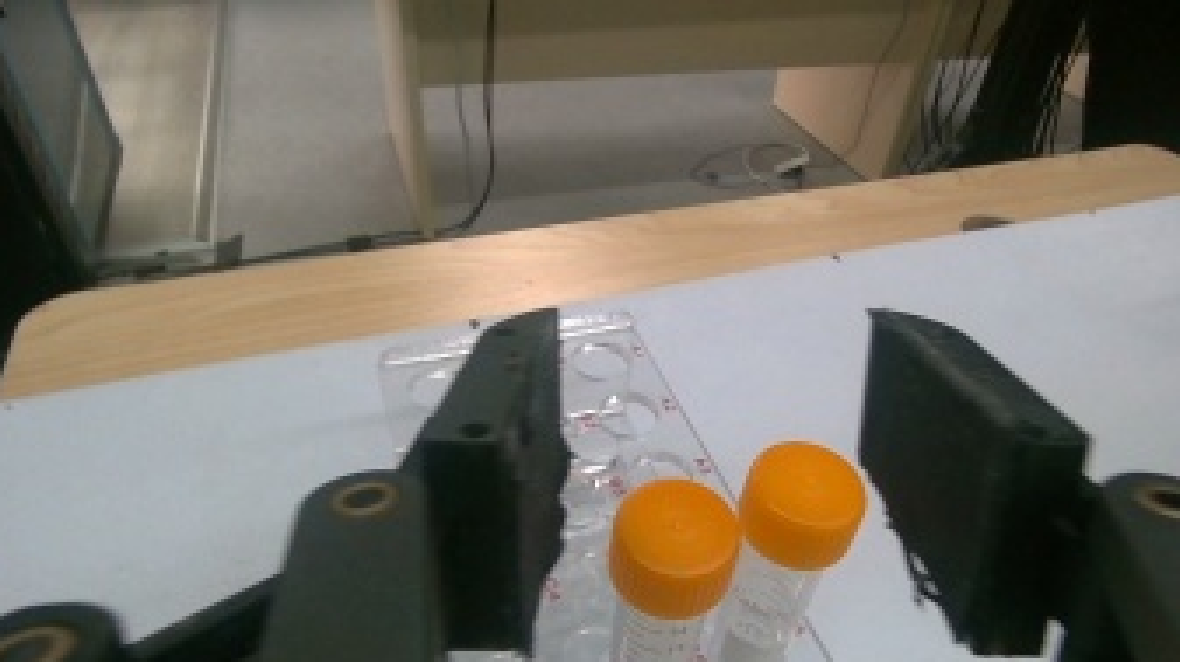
the orange cap located at column 677, row 527 measured width (cm): 2.0
line length the orange cap located at column 677, row 527 to the centrifuge tube located at column 803, row 488 (cm): 2.5
depth at the centrifuge tube located at column 803, row 488 (cm): 13.1
